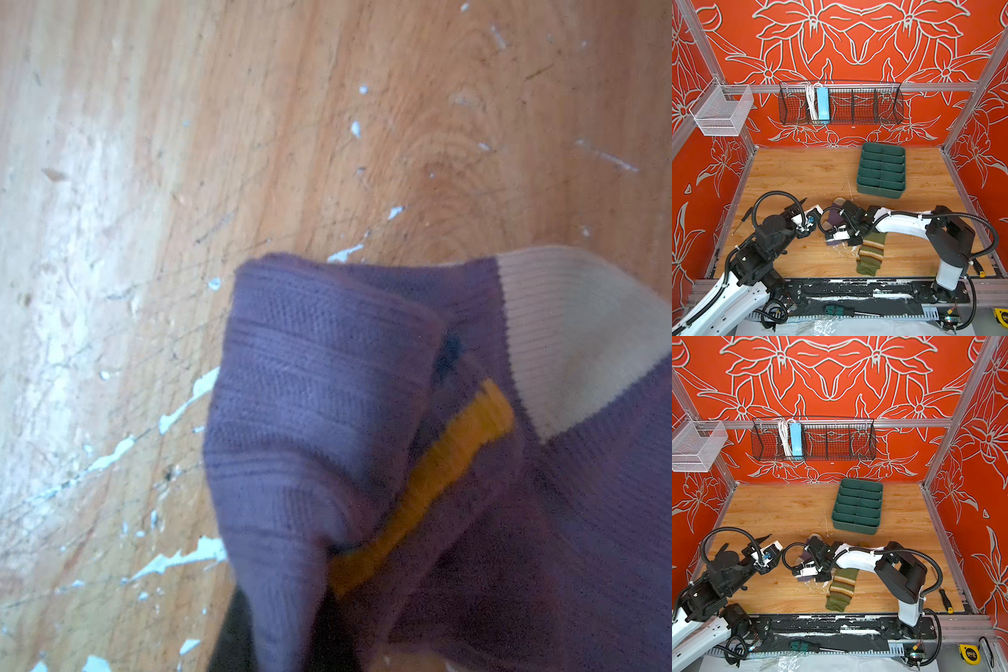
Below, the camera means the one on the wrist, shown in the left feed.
Compared with the fingertips, the limp purple sock @ column 654, row 530 sits off to the side by 113 millimetres to the right.
The limp purple sock @ column 654, row 530 lies ahead of the gripper tips, along the gripper axis, by 22 millimetres.
